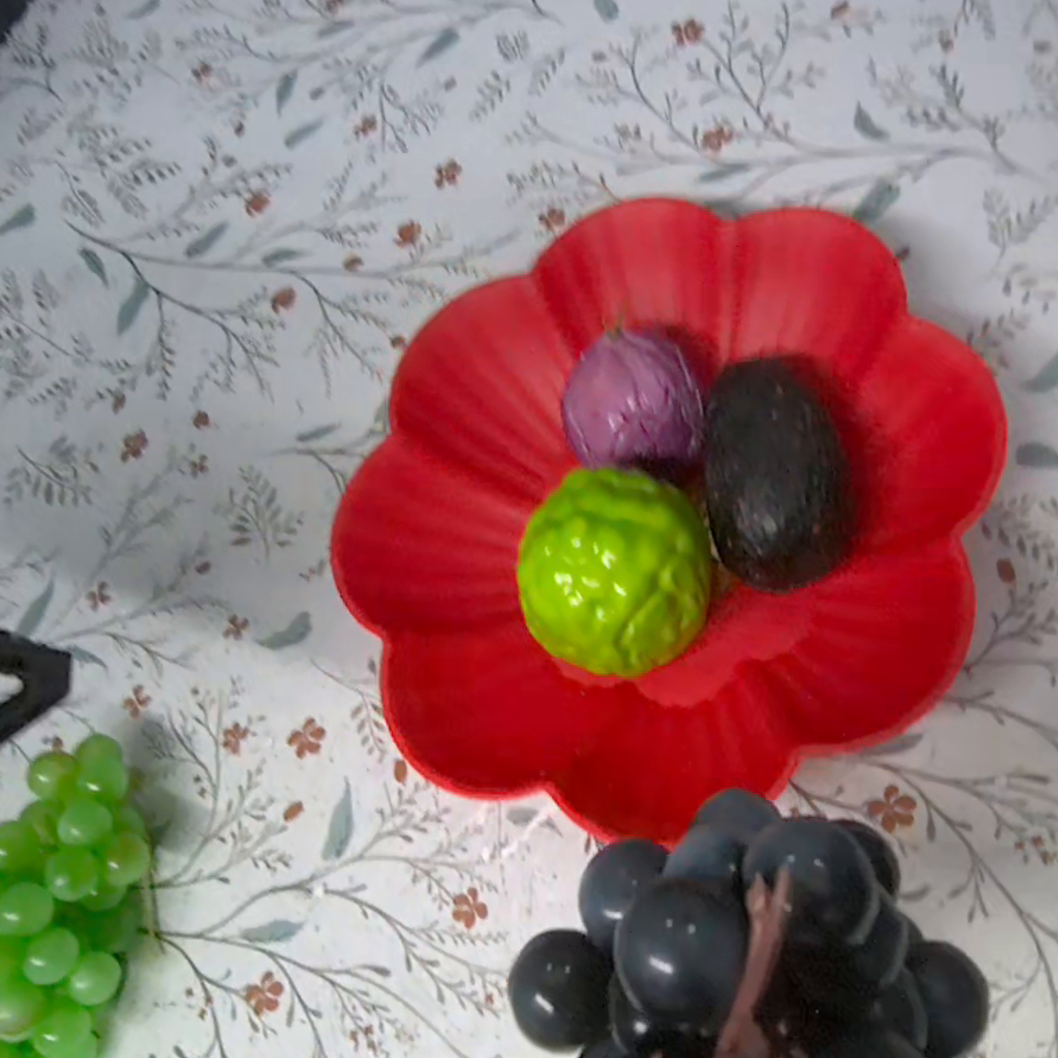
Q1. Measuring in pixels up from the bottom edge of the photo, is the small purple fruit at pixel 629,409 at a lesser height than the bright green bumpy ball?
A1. No

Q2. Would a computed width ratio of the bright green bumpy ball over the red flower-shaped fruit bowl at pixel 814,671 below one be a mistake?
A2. No

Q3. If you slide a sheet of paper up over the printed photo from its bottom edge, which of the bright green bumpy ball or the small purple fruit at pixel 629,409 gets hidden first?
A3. The bright green bumpy ball

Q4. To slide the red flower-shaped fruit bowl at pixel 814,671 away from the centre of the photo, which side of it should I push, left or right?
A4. Left

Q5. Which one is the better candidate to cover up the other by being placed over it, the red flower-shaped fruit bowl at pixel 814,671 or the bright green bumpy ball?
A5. The red flower-shaped fruit bowl

